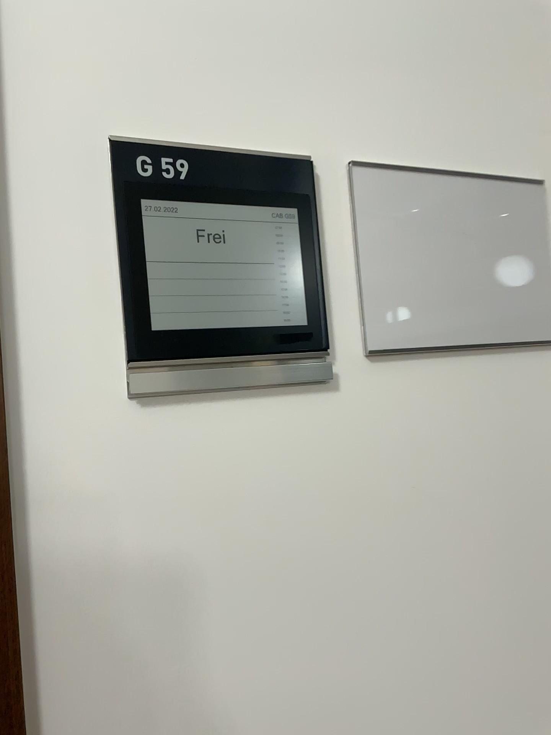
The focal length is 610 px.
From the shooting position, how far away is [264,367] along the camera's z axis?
611 mm

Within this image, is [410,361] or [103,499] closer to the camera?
[103,499]

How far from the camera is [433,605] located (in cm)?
68

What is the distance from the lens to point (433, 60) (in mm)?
752

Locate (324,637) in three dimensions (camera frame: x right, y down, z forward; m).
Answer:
(0.05, 0.28, 0.62)

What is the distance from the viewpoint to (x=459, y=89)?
768 millimetres

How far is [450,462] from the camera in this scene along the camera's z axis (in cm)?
71

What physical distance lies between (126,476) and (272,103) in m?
0.41

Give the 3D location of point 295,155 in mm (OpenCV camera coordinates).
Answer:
(23, -217, 652)

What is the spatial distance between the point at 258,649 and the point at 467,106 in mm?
676

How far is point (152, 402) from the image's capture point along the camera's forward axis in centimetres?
56

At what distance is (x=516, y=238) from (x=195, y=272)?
0.44m

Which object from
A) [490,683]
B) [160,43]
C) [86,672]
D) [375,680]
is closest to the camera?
[86,672]

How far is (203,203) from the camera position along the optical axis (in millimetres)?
589

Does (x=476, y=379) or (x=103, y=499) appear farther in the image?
(x=476, y=379)

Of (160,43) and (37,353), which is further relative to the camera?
(160,43)

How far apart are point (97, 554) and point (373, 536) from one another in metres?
0.29

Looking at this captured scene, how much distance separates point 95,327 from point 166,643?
11.4 inches

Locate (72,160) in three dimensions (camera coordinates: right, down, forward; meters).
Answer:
(-0.18, -0.18, 0.55)

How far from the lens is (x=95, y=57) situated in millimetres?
570

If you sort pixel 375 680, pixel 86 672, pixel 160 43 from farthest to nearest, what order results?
pixel 375 680 > pixel 160 43 > pixel 86 672

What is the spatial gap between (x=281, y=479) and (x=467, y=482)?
9.6 inches

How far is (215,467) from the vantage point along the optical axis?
1.91ft
